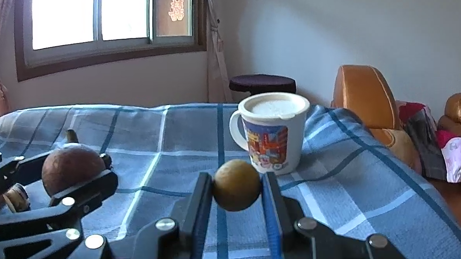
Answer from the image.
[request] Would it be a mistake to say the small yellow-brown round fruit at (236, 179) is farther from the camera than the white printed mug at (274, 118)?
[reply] yes
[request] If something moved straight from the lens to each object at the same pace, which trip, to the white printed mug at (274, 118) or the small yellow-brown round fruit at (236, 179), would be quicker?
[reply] the small yellow-brown round fruit
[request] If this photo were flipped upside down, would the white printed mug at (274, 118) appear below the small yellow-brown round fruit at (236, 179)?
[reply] yes
